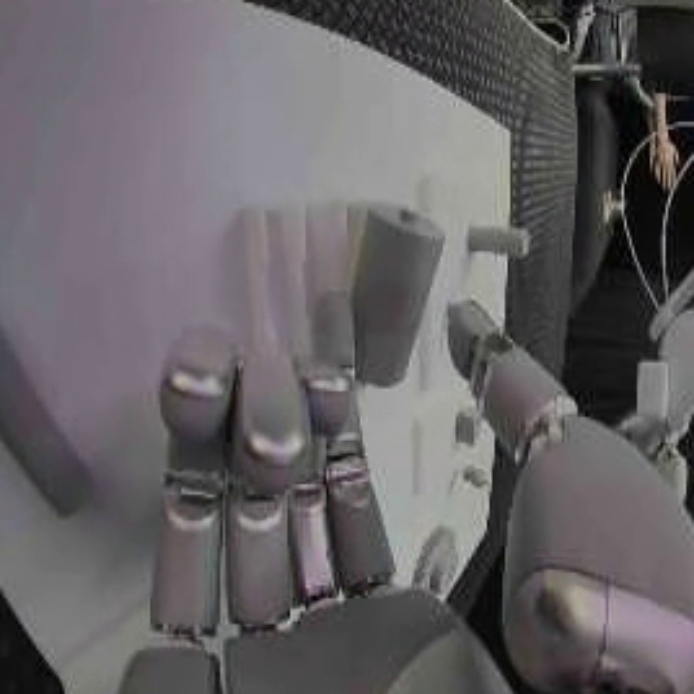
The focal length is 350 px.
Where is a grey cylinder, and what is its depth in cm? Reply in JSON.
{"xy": [397, 260], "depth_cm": 13.2}
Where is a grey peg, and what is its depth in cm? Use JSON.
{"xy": [506, 242], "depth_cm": 22.0}
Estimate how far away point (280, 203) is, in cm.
12.4
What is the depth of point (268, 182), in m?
0.117
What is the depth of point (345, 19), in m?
0.126
